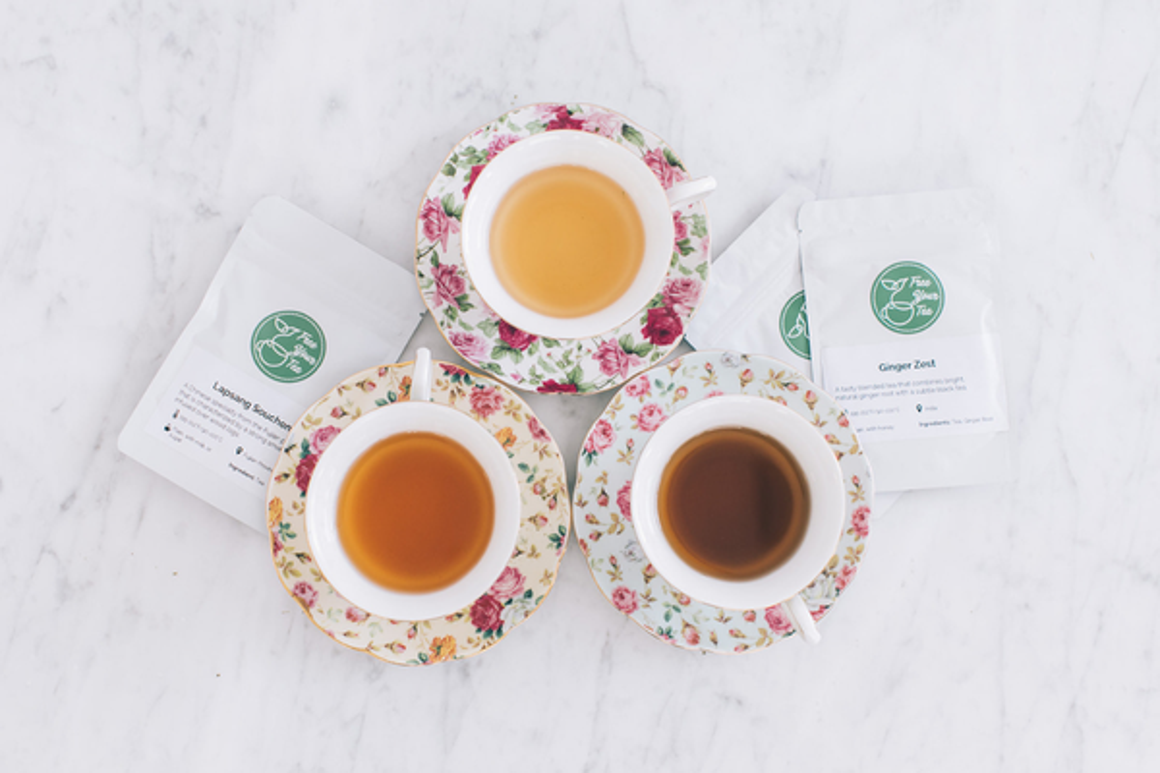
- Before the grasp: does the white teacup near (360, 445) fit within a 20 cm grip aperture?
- Yes.
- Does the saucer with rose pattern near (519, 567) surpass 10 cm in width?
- Yes.
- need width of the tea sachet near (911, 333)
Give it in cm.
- 9.2 cm
